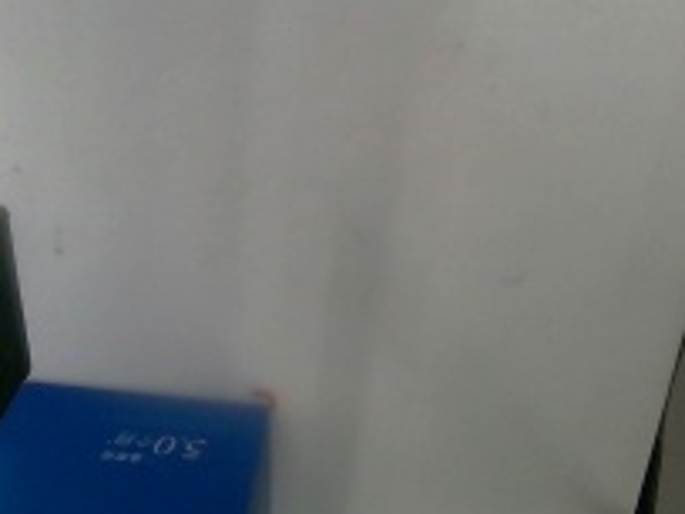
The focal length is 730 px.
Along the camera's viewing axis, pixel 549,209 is 9.6 in out.
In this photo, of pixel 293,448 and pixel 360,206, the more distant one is pixel 293,448.
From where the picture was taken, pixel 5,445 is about 9.8 in away.
